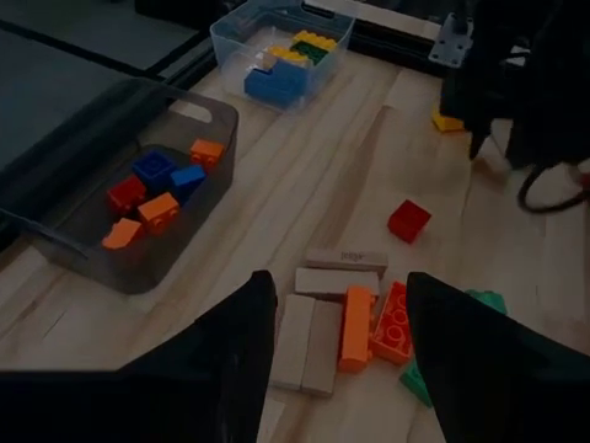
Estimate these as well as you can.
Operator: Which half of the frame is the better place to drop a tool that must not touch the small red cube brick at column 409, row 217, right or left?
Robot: Left.
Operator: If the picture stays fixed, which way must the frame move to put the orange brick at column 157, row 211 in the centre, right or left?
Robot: Left.
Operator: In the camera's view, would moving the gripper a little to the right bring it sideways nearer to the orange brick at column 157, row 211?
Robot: No.
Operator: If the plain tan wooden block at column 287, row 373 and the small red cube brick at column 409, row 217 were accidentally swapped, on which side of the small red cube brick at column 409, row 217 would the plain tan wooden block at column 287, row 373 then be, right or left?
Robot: Right.
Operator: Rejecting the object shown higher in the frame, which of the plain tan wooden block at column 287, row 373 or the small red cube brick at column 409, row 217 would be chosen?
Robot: The plain tan wooden block.
